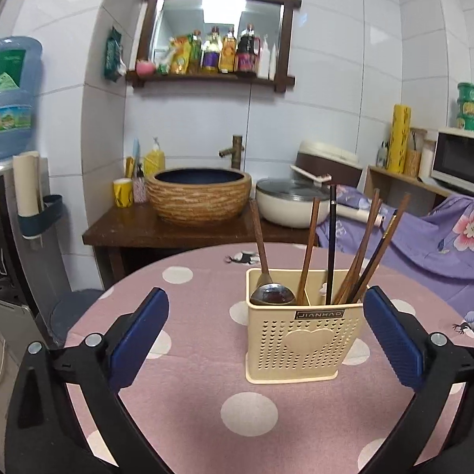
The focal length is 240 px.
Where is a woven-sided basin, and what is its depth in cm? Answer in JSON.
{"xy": [194, 196], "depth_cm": 69.7}
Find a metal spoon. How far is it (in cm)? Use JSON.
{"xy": [268, 294], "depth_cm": 23.3}
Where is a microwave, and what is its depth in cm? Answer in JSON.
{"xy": [465, 155], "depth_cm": 72.1}
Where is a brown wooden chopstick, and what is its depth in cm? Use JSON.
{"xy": [355, 294], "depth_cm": 27.2}
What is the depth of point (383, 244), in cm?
25.7
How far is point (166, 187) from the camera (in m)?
0.69
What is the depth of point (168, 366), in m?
0.28
